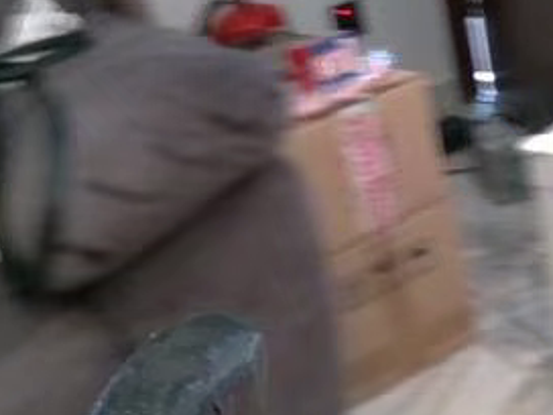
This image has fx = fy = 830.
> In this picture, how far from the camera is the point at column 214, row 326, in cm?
9.3 centimetres
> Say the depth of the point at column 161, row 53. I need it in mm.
848 millimetres
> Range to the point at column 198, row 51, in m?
0.835 metres
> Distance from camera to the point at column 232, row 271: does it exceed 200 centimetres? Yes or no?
no
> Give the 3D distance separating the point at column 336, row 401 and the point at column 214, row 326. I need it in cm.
83.7 centimetres
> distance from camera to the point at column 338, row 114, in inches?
40.6 inches
